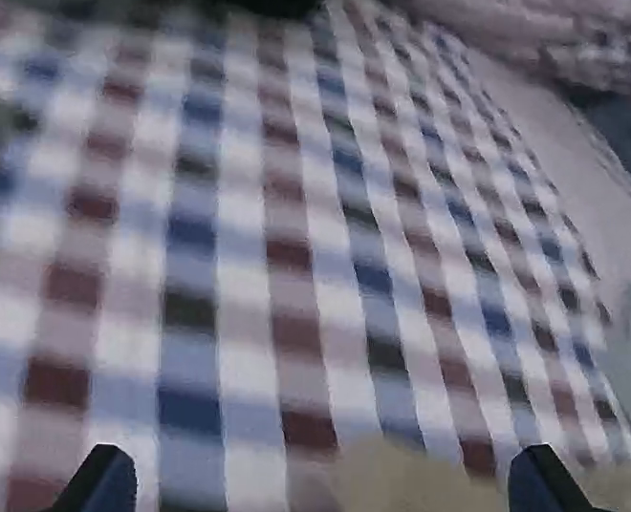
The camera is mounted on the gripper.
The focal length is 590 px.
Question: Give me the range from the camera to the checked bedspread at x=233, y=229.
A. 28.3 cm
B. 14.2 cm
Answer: A. 28.3 cm

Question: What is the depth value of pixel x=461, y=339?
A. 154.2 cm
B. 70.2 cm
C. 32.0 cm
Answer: C. 32.0 cm

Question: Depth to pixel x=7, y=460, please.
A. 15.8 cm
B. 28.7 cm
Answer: A. 15.8 cm

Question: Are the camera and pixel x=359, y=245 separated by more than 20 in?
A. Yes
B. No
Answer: B. No

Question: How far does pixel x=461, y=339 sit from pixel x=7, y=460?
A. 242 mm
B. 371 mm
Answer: A. 242 mm

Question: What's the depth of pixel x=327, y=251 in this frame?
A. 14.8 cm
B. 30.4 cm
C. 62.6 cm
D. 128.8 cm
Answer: B. 30.4 cm

